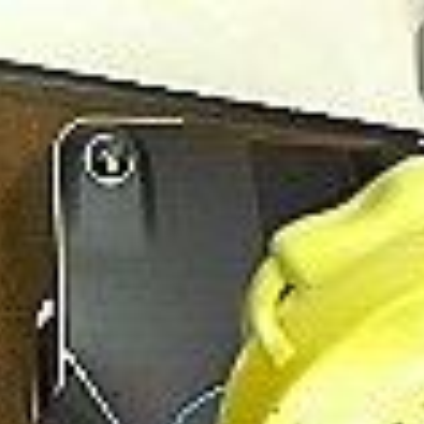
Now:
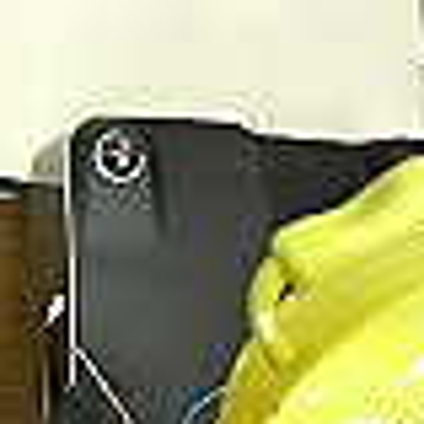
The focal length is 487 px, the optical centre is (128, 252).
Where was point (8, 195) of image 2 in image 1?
[1, 76]
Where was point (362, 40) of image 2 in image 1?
out of view
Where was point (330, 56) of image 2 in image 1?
out of view
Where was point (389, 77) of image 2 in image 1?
out of view
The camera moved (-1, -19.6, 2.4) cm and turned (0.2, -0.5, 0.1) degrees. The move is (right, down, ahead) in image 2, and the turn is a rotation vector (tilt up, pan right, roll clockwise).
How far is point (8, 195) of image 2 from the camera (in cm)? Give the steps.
In image 1: (1, 76)
Lens distortion: small
Corrected for the turn = (1, 76) rotated by (-0.2, 0.5, -0.1) degrees = (5, 79)
Shift in y = 79 - 195 = -116 px
Pixels from centre = 79 - 252 = -173 px
Depth = (focal length × move down - pixels from centre × move ahead) / shift = (487 × (-19.6) - (-173) × 2.4) / (-116) = (-9545.2 - (-415.2)) / (-116) = -9130 / (-116) = 78.7 cm
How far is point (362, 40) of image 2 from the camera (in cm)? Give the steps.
In image 1: out of view, so can't triangulate
Depth ≈ 104.2 cm
